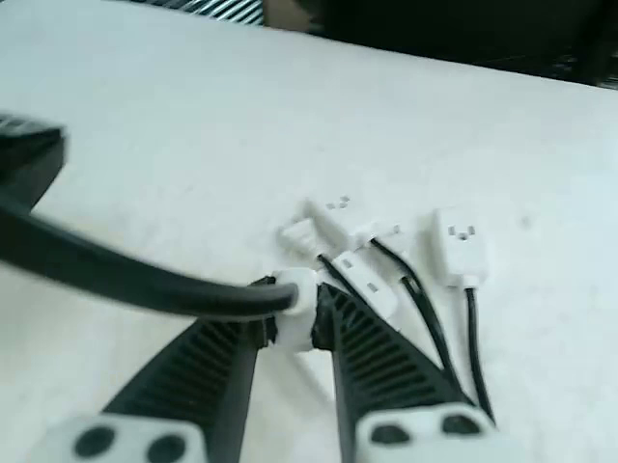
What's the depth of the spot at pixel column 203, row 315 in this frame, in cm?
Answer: About 9 centimetres
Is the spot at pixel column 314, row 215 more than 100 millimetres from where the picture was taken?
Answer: Yes
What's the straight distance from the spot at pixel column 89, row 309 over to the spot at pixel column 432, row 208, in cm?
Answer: About 23 centimetres
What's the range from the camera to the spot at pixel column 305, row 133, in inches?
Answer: About 14 inches
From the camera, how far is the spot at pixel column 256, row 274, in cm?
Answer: About 27 centimetres
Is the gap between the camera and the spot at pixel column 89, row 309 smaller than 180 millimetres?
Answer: No
